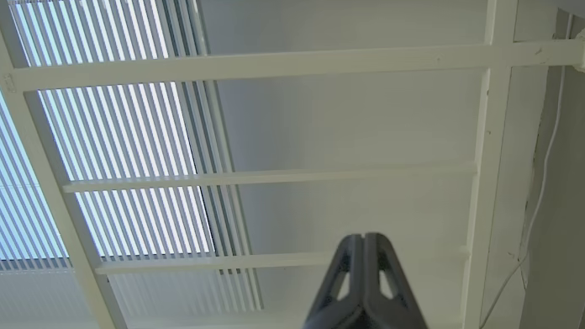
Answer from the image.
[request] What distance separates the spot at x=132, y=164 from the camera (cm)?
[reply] 98.4 cm, roughly.
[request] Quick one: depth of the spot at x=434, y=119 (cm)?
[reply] Approximately 94.3 cm.
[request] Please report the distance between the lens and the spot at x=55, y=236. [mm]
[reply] Maybe 1241 mm.
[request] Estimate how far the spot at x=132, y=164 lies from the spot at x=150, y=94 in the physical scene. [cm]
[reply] Close to 17.1 cm.
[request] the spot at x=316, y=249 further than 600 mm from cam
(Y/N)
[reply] Y
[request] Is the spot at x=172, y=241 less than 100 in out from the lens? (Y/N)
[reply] Y
